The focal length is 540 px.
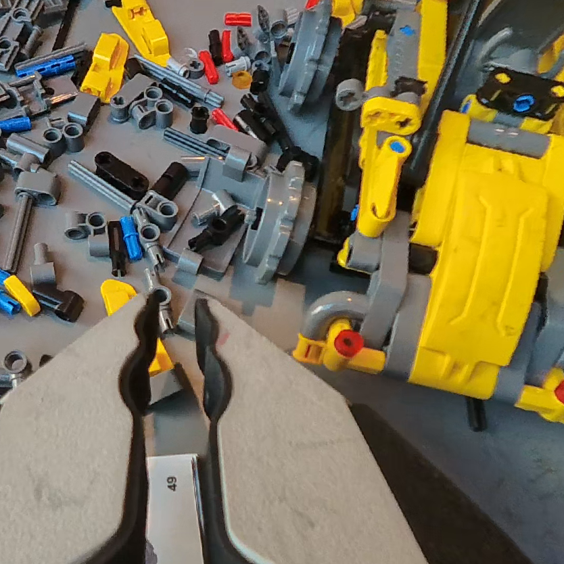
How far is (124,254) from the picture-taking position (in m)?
0.186

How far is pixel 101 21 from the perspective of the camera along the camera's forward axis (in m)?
0.245

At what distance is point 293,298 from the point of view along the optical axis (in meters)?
0.198

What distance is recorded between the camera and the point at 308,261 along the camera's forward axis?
0.206 metres

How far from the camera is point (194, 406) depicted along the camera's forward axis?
6.64 inches

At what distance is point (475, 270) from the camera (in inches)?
6.40
